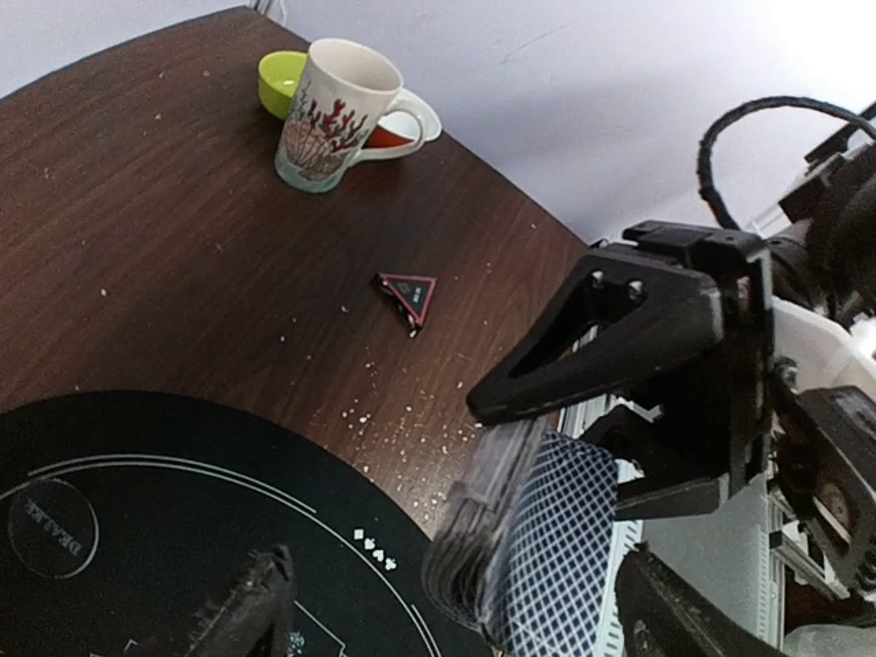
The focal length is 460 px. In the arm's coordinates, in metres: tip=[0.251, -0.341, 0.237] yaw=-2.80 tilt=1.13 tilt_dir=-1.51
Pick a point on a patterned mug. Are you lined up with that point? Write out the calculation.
Patterned mug: at (351, 85)
Spot straight below the gripper: (450, 578)
Gap right in the picture ≈ -0.054 m
Gap up in the picture ≈ 0.353 m
Picture right, in the arm's axes = (cos(yaw), sin(yaw)) = (cos(-2.80), sin(-2.80)) = (-0.942, -0.335)
Picture up, in the arm's axes = (-sin(yaw), cos(yaw)) = (0.335, -0.942)
Move = gap right · picture right + gap up · picture up = -0.054 · (-0.942, -0.335) + 0.353 · (0.335, -0.942) = (0.169, -0.314) m
Target = tip + move = (0.251, -0.341) + (0.169, -0.314) = (0.420, -0.655) m
Distance to move = √(0.169² + (-0.314)²) = 0.357 m
Lined up (within 0.02 m)? 0.357 ≥ 0.02, so no
